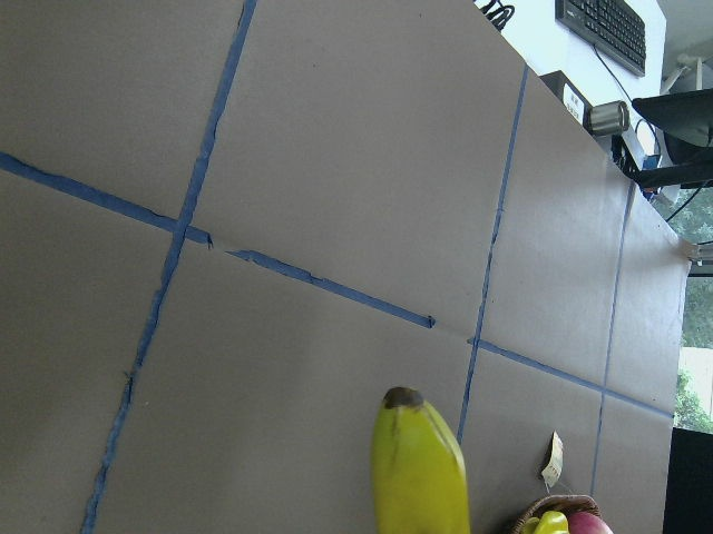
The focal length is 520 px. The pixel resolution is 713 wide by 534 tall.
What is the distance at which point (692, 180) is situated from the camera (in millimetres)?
1095

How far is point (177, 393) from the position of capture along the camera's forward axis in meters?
0.381

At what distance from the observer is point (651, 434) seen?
1055mm

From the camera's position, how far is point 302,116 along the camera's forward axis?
461 mm

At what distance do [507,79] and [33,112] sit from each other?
0.569 m

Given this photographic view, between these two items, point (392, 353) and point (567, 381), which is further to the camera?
point (567, 381)

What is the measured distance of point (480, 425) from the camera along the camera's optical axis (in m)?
0.644

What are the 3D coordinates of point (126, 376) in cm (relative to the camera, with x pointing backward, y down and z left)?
(-35.6, 7.3, 15.9)

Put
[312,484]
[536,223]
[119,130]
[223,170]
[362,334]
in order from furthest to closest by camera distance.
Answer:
[536,223] → [362,334] → [312,484] → [223,170] → [119,130]

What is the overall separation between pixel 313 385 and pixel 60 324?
21.5 centimetres

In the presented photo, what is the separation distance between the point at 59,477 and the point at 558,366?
0.674 m

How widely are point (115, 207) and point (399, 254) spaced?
0.940 feet

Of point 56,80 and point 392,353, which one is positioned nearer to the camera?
point 56,80

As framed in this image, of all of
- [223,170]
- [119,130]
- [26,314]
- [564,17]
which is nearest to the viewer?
[26,314]

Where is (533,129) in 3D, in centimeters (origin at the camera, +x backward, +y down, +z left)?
(-73.7, -20.0, -25.0)

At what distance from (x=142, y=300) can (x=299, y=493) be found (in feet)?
0.725

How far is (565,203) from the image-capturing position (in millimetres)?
804

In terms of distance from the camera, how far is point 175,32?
382 mm

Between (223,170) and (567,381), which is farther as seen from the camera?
(567,381)

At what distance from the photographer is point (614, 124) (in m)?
0.935

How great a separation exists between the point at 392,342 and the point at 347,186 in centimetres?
16.7

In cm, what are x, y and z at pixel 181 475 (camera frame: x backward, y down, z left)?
(-38.2, 15.2, 13.0)

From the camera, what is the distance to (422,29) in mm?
574
